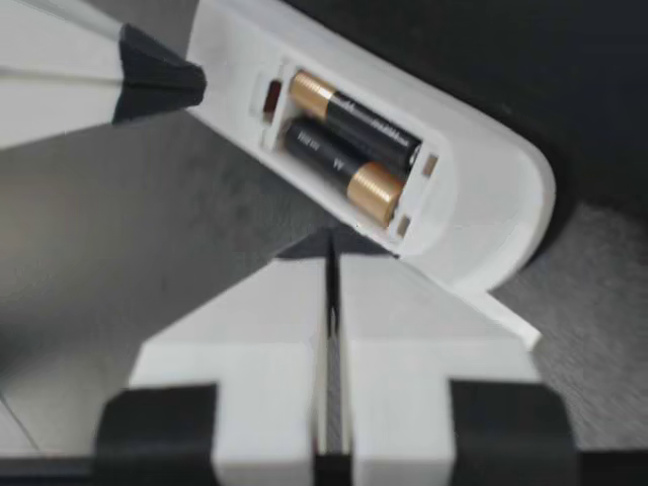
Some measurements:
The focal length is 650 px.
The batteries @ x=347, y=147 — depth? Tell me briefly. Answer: 19.6 cm from the camera.
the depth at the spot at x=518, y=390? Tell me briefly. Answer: Somewhere near 6.1 cm.
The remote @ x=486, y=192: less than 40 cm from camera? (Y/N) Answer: Y
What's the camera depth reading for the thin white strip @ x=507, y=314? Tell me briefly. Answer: Close to 19.3 cm.
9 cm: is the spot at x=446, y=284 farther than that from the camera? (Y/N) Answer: Y
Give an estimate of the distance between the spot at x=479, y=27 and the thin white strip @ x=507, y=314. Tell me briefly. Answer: About 8.3 cm, straight-line.
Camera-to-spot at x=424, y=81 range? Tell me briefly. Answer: Around 19.5 cm.
